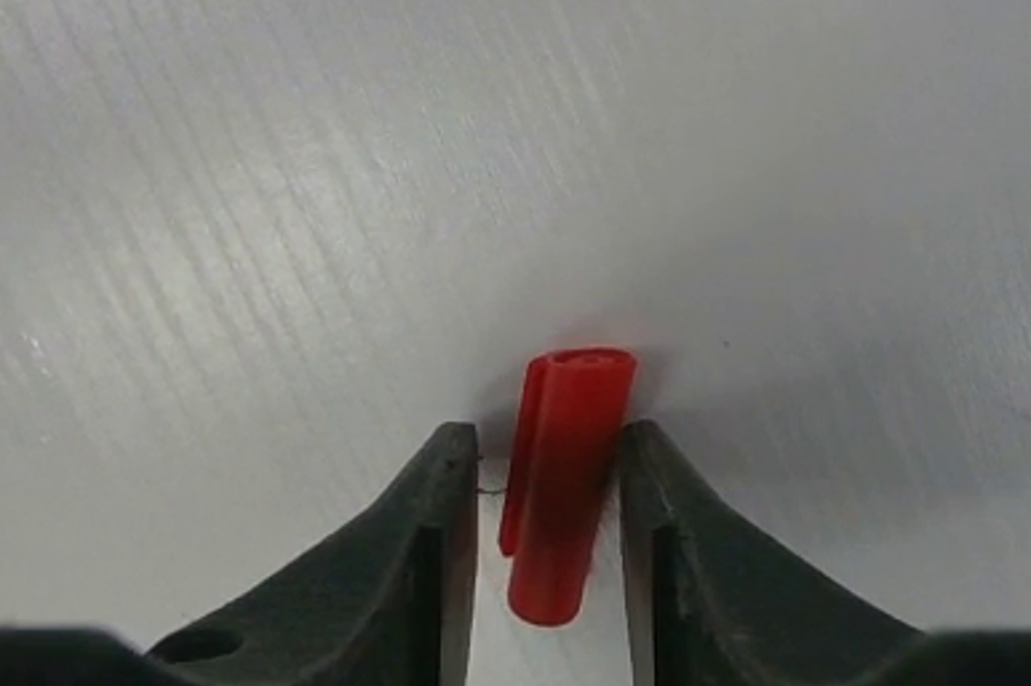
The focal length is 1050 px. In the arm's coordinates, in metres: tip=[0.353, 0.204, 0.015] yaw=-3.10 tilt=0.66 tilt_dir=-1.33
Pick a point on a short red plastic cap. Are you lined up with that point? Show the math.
Short red plastic cap: pixel (572, 415)
Going straight down, the gripper lands at: (548, 445)
Error right in the picture ≈ 0.004 m
Error up in the picture ≈ 0.007 m
Picture right, in the arm's axes = (cos(yaw), sin(yaw)) = (cos(-3.10), sin(-3.10)) = (-0.999, -0.042)
Picture up, in the arm's axes = (-sin(yaw), cos(yaw)) = (0.042, -0.999)
Move = error right * picture right + error up * picture up = 0.004 * (-0.999, -0.042) + 0.007 * (0.042, -0.999) = (-0.004, -0.007) m
New position = tip + move = (0.353, 0.204) + (-0.004, -0.007) = (0.349, 0.197) m
Length of the move = sqrt((-0.004)^2 + (-0.007)^2) = 0.008 m
Lined up (within 0.02 m)? 0.008 < 0.02, so yes
